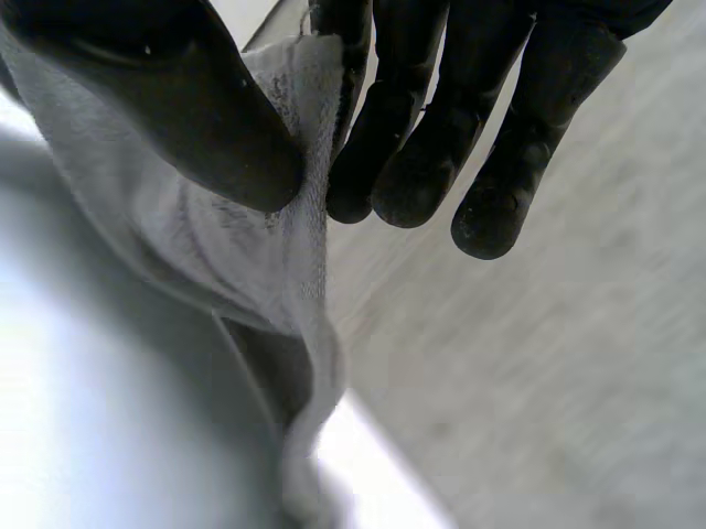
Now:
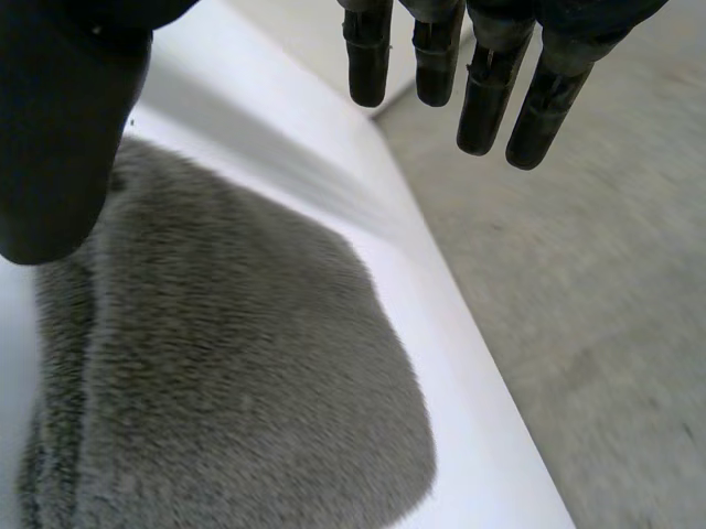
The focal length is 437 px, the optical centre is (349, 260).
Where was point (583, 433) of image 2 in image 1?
[373, 382]
